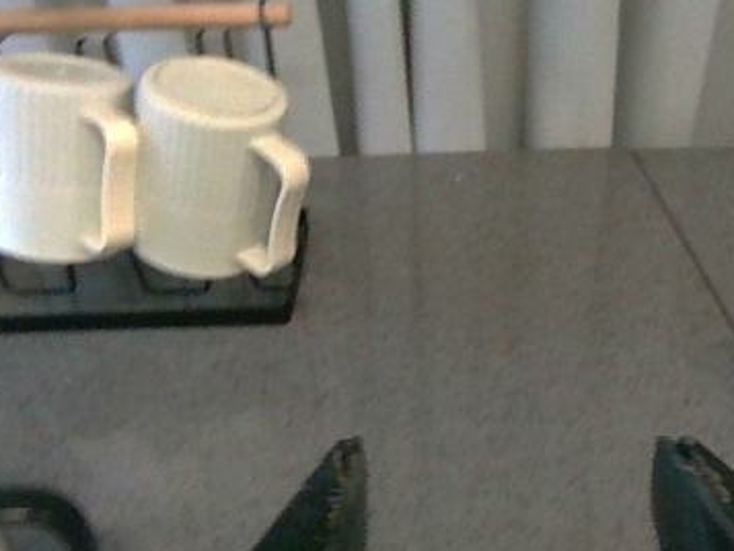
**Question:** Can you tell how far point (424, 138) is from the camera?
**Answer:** Around 71.6 cm.

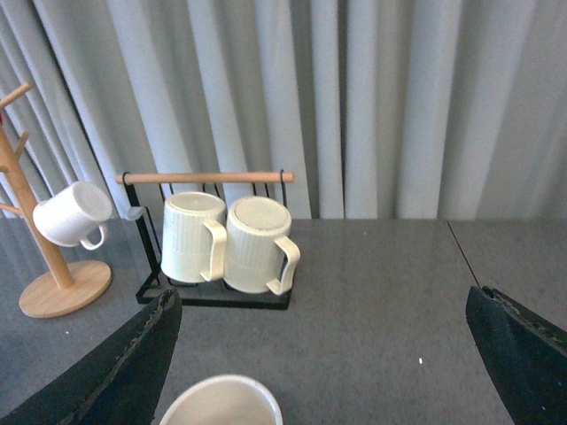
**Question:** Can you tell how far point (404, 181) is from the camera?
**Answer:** Around 66.0 cm.

